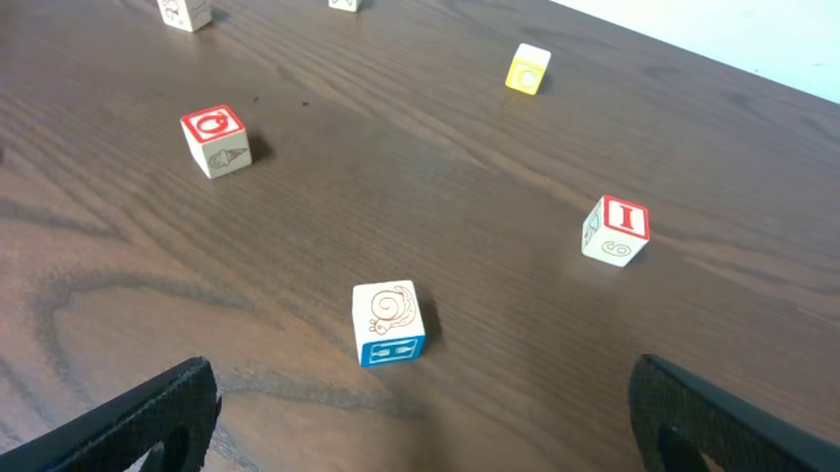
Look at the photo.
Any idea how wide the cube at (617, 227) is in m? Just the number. 0.041
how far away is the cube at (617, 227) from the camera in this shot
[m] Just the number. 0.259
